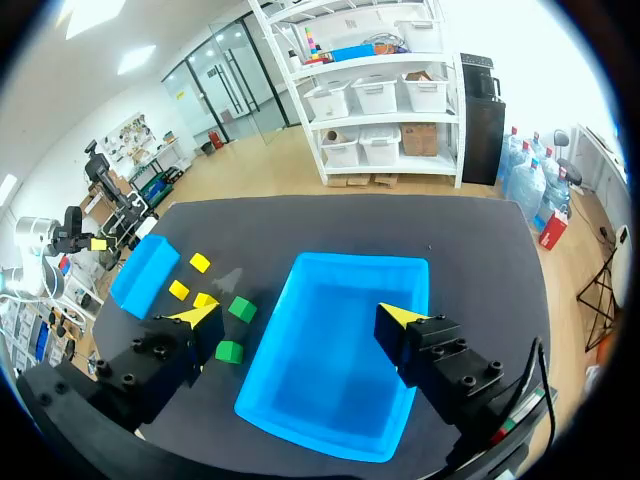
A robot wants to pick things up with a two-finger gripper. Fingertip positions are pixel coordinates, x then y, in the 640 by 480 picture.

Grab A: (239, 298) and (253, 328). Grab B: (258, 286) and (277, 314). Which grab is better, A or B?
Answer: A

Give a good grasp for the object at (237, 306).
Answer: [[235, 321], [258, 305]]

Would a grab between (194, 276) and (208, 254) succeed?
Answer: Yes

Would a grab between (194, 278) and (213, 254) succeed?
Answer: Yes

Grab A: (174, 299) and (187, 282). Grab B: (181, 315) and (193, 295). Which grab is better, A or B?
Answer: A

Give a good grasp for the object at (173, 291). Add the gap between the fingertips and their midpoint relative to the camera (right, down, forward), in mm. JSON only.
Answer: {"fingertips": [[176, 302], [188, 283]], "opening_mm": 54, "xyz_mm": [-285, 136, 410]}

